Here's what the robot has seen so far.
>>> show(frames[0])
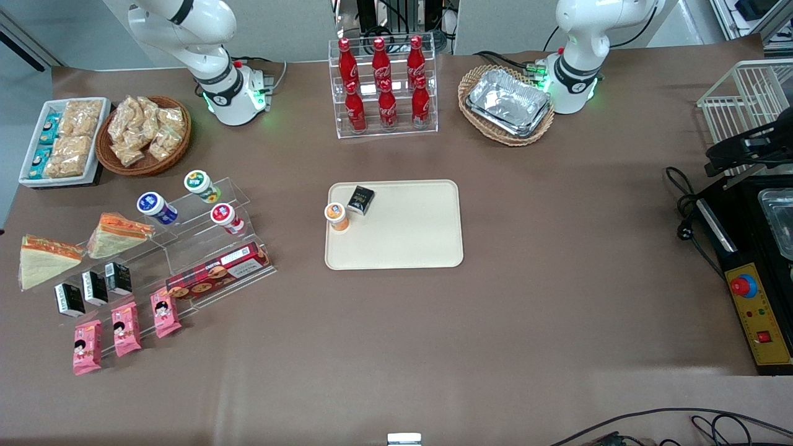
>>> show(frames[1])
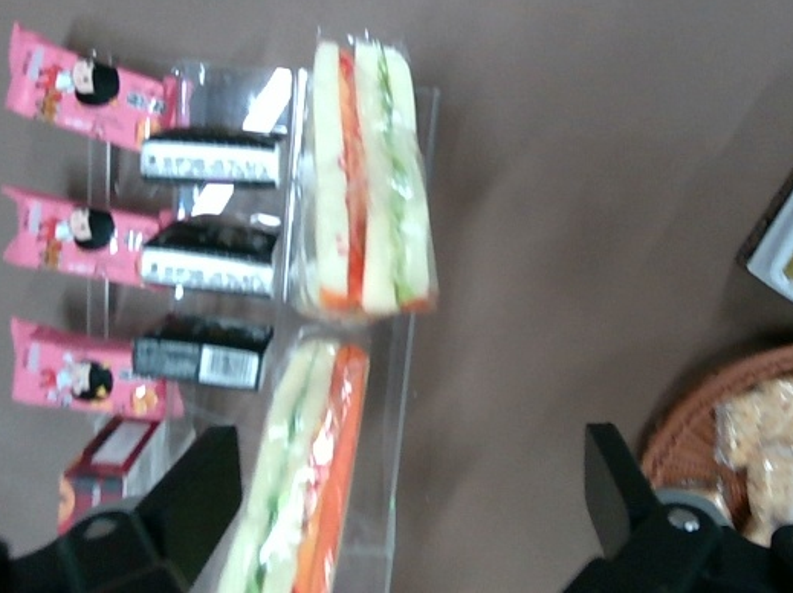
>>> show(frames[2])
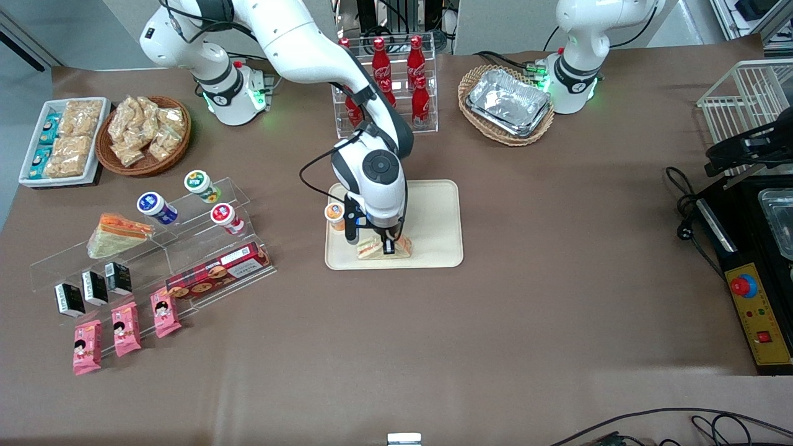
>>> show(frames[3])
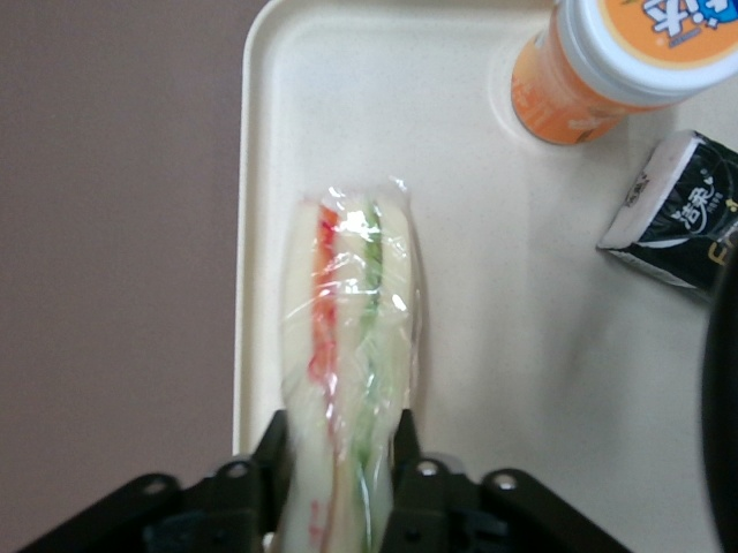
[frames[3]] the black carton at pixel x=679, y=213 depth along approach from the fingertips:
23 mm
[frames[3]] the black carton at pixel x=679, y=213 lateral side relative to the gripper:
Right
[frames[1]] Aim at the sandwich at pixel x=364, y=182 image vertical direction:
Up
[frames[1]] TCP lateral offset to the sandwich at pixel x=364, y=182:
Left: 29 mm
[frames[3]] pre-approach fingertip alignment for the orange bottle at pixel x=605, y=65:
Right: 72 mm; up: 114 mm
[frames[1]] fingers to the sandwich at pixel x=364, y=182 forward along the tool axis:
102 mm
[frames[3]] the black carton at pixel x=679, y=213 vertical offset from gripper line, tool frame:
Up: 75 mm
